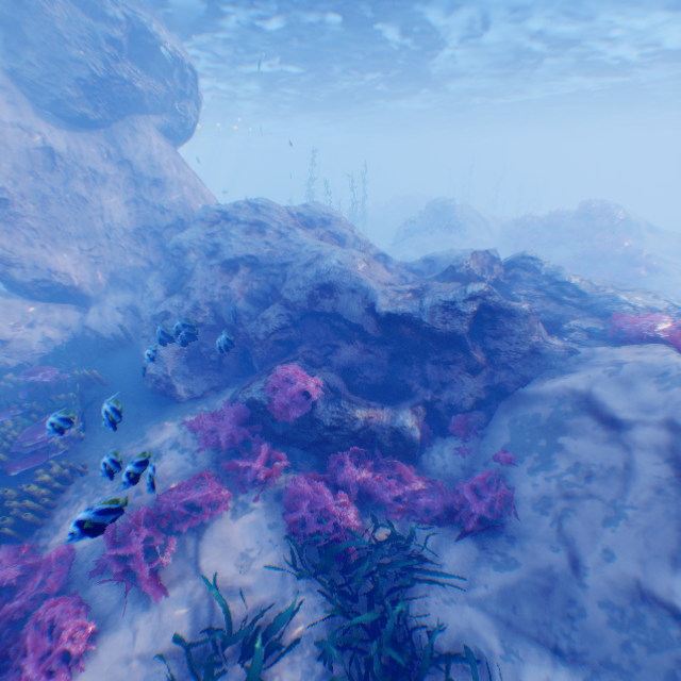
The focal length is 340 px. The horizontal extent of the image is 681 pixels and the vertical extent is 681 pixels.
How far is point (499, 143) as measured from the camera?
7138cm

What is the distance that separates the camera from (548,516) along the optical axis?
5.98 meters

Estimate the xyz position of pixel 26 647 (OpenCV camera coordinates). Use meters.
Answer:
(-4.44, 4.34, 4.81)

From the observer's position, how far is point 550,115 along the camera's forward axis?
133ft

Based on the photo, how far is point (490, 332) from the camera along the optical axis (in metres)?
8.19

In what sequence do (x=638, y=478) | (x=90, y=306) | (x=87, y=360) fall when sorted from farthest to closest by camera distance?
(x=90, y=306) > (x=87, y=360) > (x=638, y=478)

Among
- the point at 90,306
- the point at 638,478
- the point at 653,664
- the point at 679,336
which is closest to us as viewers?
the point at 653,664

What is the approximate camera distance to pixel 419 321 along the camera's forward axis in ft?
26.0

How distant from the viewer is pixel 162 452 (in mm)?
7727

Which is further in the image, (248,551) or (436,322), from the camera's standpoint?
(436,322)

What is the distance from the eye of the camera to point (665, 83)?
27438mm

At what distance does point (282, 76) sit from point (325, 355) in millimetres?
23217

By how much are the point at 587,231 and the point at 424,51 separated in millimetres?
15284

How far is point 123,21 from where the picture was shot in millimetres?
11922

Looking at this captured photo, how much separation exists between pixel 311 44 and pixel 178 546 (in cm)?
2258

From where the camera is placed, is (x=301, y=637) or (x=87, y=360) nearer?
(x=301, y=637)

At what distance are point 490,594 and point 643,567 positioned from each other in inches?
87.1

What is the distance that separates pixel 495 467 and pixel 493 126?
5515 centimetres

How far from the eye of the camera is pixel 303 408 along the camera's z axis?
7.58 m

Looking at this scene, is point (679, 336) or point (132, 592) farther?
point (679, 336)

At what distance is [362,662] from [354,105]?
38.9 metres

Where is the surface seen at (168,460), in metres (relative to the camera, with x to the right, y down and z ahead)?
(-3.79, 2.64, 7.52)

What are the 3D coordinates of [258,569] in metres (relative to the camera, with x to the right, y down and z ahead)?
(-1.43, 3.97, 5.90)
